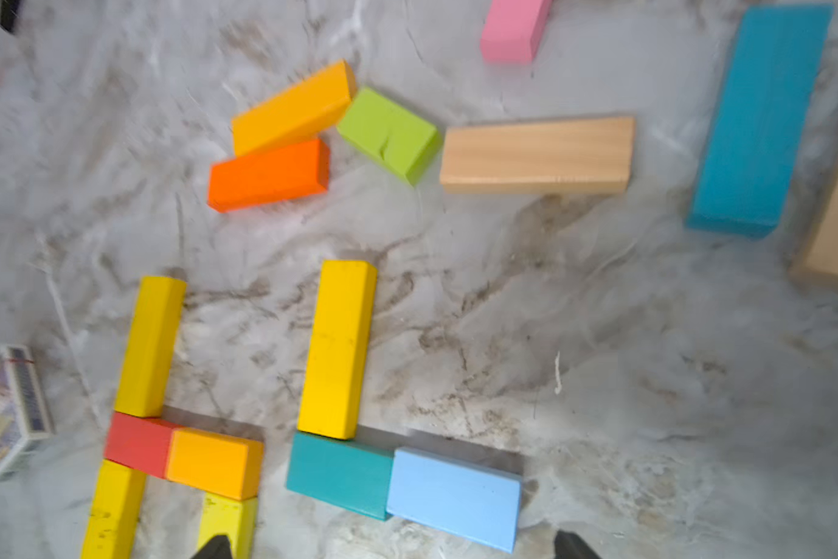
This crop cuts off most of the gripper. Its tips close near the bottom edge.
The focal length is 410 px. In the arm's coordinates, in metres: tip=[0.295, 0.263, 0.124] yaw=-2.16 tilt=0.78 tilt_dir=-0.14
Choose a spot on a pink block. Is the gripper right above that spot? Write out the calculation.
Pink block: at (515, 22)
Going straight down, the gripper lands at: (483, 492)
Error right in the picture ≈ 0.027 m
Error up in the picture ≈ 0.221 m
Picture right, in the arm's axes = (cos(yaw), sin(yaw)) = (cos(-2.16), sin(-2.16)) = (-0.556, -0.831)
Picture up, in the arm's axes = (-sin(yaw), cos(yaw)) = (0.831, -0.556)
Move = error right × picture right + error up × picture up = 0.027 × (-0.556, -0.831) + 0.221 × (0.831, -0.556) = (0.169, -0.145) m
Goal = tip + move = (0.295, 0.263) + (0.169, -0.145) = (0.464, 0.118) m
Distance to move = √(0.169² + (-0.145)²) = 0.223 m
Lined up (within 0.02 m)? 0.223 ≥ 0.02, so no
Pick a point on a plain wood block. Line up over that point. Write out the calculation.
Plain wood block: at (564, 156)
Going straight down, the gripper lands at: (483, 492)
Error right in the picture ≈ 0.044 m
Error up in the picture ≈ 0.144 m
Picture right, in the arm's axes = (cos(yaw), sin(yaw)) = (cos(-2.16), sin(-2.16)) = (-0.556, -0.831)
Picture up, in the arm's axes = (-sin(yaw), cos(yaw)) = (0.831, -0.556)
Move = error right × picture right + error up × picture up = 0.044 × (-0.556, -0.831) + 0.144 × (0.831, -0.556) = (0.095, -0.117) m
Goal = tip + move = (0.295, 0.263) + (0.095, -0.117) = (0.390, 0.146) m
Distance to move = √(0.095² + (-0.117)²) = 0.151 m
Lined up to begin with (within 0.02 m)? 0.151 ≥ 0.02, so no
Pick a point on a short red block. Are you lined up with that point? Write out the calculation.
Short red block: at (138, 443)
Going straight down, the gripper lands at: (483, 492)
Error right in the picture ≈ -0.222 m
Error up in the picture ≈ 0.015 m
Picture right, in the arm's axes = (cos(yaw), sin(yaw)) = (cos(-2.16), sin(-2.16)) = (-0.556, -0.831)
Picture up, in the arm's axes = (-sin(yaw), cos(yaw)) = (0.831, -0.556)
Move = error right × picture right + error up × picture up = -0.222 × (-0.556, -0.831) + 0.015 × (0.831, -0.556) = (0.136, 0.176) m
Goal = tip + move = (0.295, 0.263) + (0.136, 0.176) = (0.431, 0.439) m
Distance to move = √(0.136² + 0.176²) = 0.222 m
Lined up (within 0.02 m)? 0.222 ≥ 0.02, so no
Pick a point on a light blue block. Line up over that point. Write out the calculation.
Light blue block: at (750, 156)
Going straight down, the gripper lands at: (483, 492)
Error right in the picture ≈ 0.114 m
Error up in the picture ≈ 0.128 m
Picture right, in the arm's axes = (cos(yaw), sin(yaw)) = (cos(-2.16), sin(-2.16)) = (-0.556, -0.831)
Picture up, in the arm's axes = (-sin(yaw), cos(yaw)) = (0.831, -0.556)
Move = error right × picture right + error up × picture up = 0.114 × (-0.556, -0.831) + 0.128 × (0.831, -0.556) = (0.043, -0.166) m
Goal = tip + move = (0.295, 0.263) + (0.043, -0.166) = (0.338, 0.097) m
Distance to move = √(0.043² + (-0.166)²) = 0.171 m
Lined up to begin with (within 0.02 m)? 0.171 ≥ 0.02, so no
